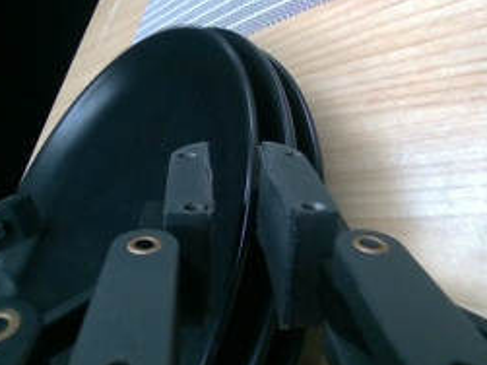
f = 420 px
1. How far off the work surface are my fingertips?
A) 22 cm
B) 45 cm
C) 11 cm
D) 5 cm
D)
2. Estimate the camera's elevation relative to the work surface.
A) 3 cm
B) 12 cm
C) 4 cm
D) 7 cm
B)
